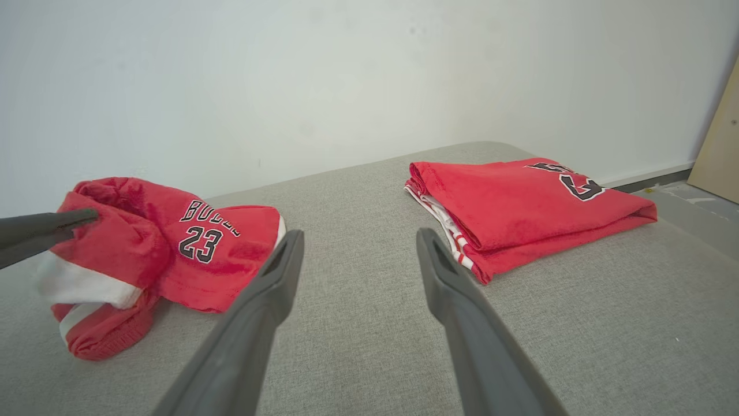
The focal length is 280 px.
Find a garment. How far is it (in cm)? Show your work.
Position in the image: (519, 210)
Edges: (441, 223), (656, 216)
Size in pixels = √((656 − 441)² + (223 − 216)²) = 215 px
Actual size ≈ 21.4 cm
Depth = focal length × actual size ÷ size in pixels = 280 × 21.4 ÷ 215 = 27.9 cm
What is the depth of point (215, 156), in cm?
62.9
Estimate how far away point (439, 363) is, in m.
0.20
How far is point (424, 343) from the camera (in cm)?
20.8
